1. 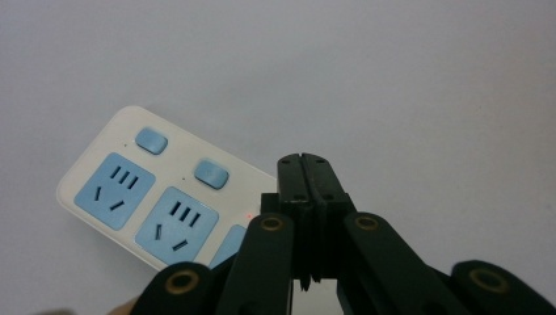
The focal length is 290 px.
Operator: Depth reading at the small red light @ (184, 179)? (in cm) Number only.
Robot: 15.6
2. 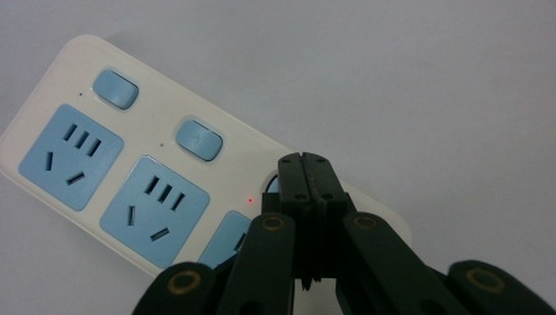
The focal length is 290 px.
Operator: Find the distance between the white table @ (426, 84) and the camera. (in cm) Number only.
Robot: 14.2
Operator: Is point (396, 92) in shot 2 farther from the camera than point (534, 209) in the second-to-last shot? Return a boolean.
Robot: false
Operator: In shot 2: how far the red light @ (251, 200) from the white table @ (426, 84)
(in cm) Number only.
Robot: 10.5
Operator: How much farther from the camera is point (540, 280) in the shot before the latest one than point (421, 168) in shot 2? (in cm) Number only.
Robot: 2.5
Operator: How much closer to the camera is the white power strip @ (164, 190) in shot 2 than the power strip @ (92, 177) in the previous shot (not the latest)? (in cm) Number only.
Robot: 4.6
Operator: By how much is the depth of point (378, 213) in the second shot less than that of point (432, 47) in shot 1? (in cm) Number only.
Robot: 12.7
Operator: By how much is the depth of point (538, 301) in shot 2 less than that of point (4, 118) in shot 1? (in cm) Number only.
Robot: 15.6
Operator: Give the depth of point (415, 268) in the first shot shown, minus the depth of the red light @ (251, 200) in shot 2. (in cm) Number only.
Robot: -5.4
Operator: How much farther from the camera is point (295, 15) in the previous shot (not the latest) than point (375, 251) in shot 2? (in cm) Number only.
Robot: 17.4
